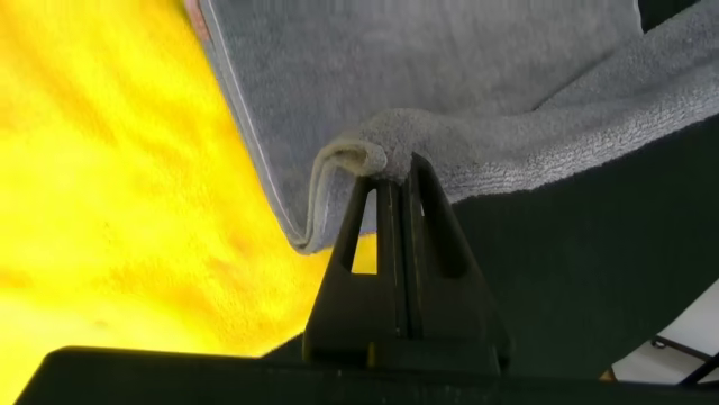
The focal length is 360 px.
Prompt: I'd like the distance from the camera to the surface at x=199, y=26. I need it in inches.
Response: approx. 7.6 in

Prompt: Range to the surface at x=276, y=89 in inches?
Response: approx. 7.9 in

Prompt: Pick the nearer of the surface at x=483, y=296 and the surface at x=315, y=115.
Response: the surface at x=483, y=296

